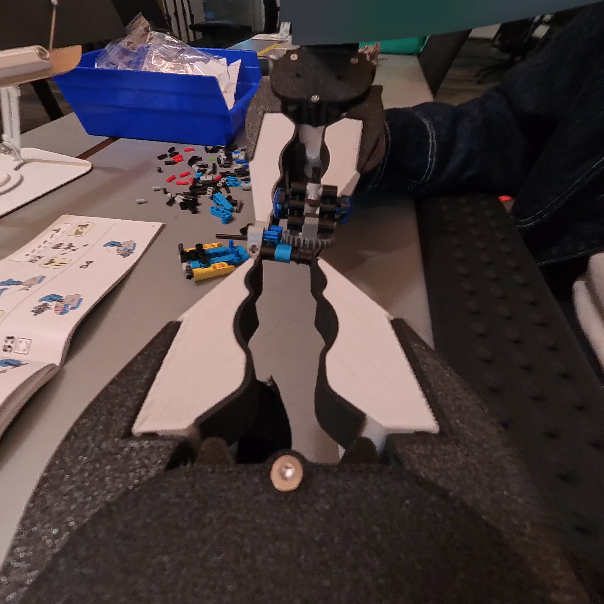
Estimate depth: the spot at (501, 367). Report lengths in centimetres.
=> 20.3 centimeters.
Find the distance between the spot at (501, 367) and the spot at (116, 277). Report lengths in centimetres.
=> 32.1 centimeters.
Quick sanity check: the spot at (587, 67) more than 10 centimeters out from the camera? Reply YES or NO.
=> YES.
